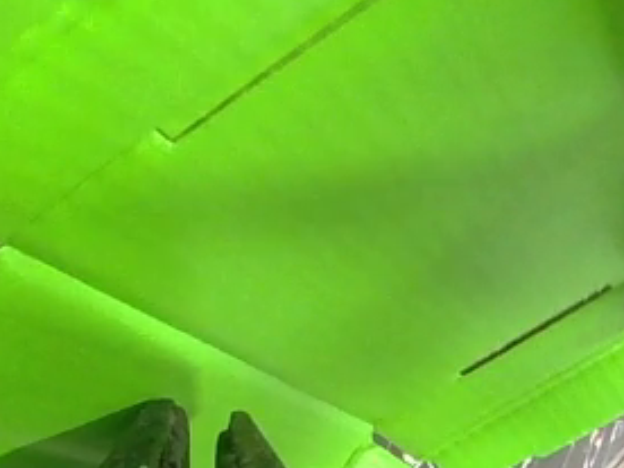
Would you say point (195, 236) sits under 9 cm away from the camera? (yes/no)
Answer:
no
